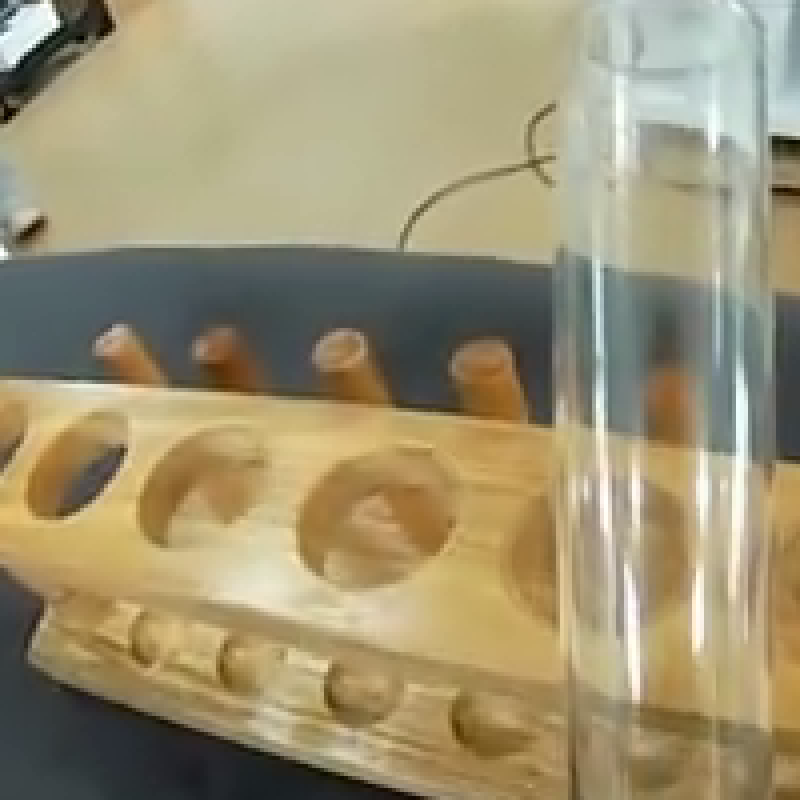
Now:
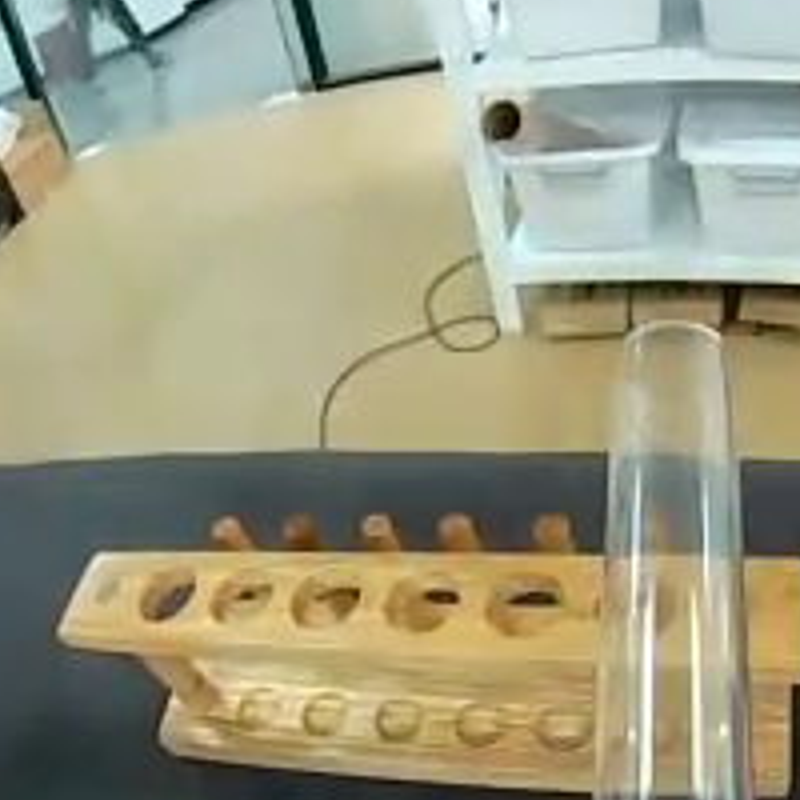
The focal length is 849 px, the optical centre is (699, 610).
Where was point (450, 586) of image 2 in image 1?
[436, 481]
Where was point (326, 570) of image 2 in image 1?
[225, 424]
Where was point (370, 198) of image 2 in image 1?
[480, 25]
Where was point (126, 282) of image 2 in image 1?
[210, 95]
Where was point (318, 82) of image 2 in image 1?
out of view
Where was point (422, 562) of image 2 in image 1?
[400, 428]
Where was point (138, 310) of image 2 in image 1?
[219, 123]
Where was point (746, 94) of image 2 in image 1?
out of view
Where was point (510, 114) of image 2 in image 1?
out of view
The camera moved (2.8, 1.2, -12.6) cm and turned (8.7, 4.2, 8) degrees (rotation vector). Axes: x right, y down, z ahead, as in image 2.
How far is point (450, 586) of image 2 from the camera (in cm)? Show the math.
In image 1: (436, 481)
Lens distortion: too large to triangulate
Estimated depth ≈ 22.9 cm
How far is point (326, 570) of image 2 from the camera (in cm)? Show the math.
In image 1: (225, 424)
Lens distortion: too large to triangulate
Estimated depth ≈ 23.3 cm
